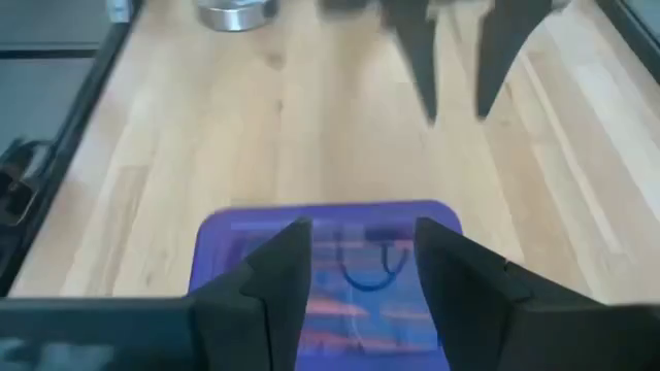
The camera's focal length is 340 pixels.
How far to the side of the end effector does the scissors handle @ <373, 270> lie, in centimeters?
2.7 centimeters to the right, roughly.
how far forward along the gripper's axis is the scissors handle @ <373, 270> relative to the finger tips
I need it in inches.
Approximately 6.3 inches.
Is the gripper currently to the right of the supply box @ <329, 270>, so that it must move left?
Yes.
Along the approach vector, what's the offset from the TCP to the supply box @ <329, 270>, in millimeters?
Something like 161 millimeters.
